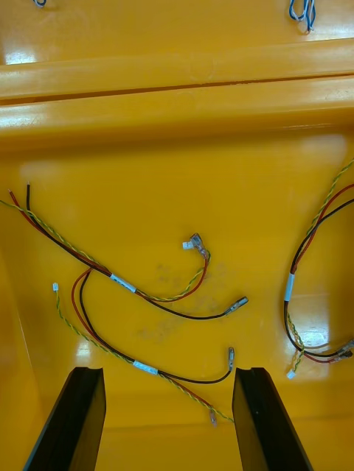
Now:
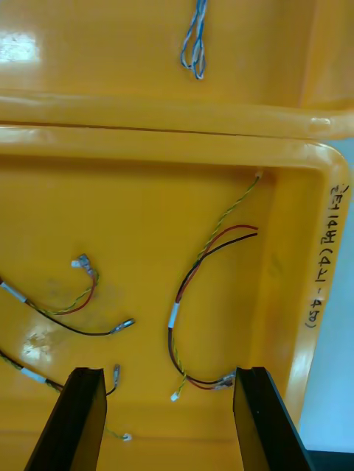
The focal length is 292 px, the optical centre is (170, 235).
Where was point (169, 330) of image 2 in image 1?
[285, 303]
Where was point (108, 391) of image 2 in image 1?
[221, 377]
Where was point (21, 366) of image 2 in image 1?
[133, 359]
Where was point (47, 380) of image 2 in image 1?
[159, 372]
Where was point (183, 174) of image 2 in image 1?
[294, 136]
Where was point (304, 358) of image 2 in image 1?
out of view
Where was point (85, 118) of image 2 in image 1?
[234, 74]
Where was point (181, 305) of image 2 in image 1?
[296, 276]
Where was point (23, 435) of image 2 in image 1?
[138, 429]
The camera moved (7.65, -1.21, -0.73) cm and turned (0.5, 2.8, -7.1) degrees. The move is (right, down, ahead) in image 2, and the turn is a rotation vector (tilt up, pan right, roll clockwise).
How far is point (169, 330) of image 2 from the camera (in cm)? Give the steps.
Same point in image 1: (285, 303)
Lens distortion: small
Corrected for the turn = (285, 303) rotated by (-0.5, -2.8, 7.1) degrees = (260, 317)
Shift in x = 260 - 169 = 91 px
Pixels from centre = 260 - 170 = 90 px
Depth = (focal length · move right - pixels from centre · move ahead) / shift = (292 · 7.65 - 90 · (-0.73)) / 91 = (2233.8 - (-65.7)) / 91 = 2299.5 / 91 = 25.3 cm
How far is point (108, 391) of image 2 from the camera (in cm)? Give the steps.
Same point in image 1: (221, 377)
Lens distortion: small
Corrected for the turn = (221, 377) rotated by (-0.5, -2.8, 7.1) degrees = (189, 384)
Shift in x = 189 - 108 = 81 px
Pixels from centre = 189 - 170 = 19 px
Depth = (focal length · move right - pixels from centre · move ahead) / shift = (292 · 7.65 - 19 · (-0.73)) / 81 = (2233.8 - (-13.87)) / 81 = 2247.67 / 81 = 27.7 cm
